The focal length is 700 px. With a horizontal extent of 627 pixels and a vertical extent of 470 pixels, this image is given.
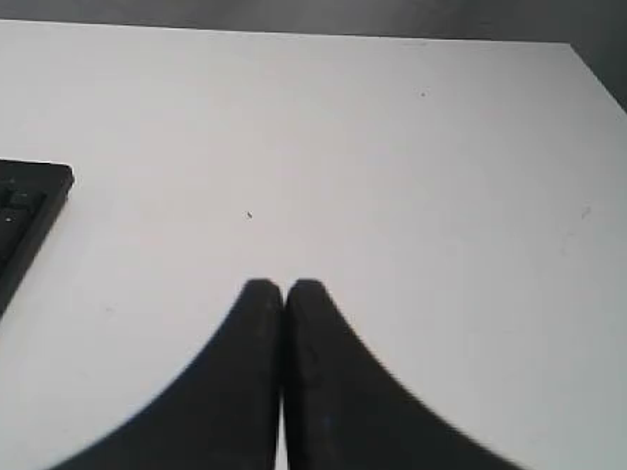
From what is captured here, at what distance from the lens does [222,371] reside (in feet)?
0.278

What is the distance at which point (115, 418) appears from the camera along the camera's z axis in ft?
1.026

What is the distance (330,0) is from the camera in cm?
88.0

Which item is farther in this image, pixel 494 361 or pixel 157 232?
pixel 157 232

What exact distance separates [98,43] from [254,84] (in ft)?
0.512

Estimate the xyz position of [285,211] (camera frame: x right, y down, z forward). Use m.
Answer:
(-0.018, -0.015, 0.437)

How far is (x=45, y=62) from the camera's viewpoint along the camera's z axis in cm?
57.0

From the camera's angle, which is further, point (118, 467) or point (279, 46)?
point (279, 46)

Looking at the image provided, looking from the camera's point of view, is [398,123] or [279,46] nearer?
[398,123]

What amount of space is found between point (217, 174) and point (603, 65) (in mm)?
681

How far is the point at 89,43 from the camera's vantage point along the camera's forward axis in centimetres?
60.5

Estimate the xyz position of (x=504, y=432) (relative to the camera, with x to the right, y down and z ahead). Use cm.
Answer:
(8.4, 8.7, 32.7)

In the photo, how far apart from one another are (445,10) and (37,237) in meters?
0.669

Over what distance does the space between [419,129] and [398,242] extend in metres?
0.141

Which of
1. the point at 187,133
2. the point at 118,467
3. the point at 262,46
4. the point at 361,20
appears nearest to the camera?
the point at 118,467

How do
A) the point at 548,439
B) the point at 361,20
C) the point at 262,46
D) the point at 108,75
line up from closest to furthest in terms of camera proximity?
the point at 548,439
the point at 108,75
the point at 262,46
the point at 361,20

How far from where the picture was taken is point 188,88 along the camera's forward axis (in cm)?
55.4

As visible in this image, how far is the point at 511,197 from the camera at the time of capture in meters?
0.470

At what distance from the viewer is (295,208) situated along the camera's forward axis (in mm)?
441

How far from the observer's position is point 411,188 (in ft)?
1.535

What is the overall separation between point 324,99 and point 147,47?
0.581 feet

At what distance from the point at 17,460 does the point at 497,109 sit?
43.1 cm

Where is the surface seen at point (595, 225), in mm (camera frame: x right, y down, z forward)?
(177, -7, 454)
